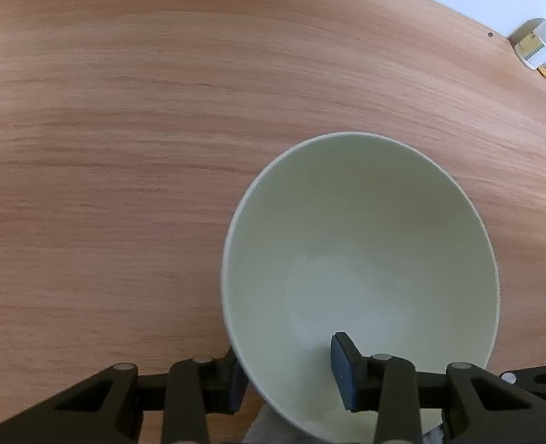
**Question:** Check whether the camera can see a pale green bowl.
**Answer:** Yes

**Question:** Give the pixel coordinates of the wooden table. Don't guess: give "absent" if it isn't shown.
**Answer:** x=99, y=141

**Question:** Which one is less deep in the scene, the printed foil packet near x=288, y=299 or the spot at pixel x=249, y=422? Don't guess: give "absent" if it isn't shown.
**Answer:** absent

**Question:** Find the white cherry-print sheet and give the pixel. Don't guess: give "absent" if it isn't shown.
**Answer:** absent

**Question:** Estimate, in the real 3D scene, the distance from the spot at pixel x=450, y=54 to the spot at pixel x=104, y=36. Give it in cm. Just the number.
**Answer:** 29.6

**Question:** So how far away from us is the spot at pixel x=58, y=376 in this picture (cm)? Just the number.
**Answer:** 13.9

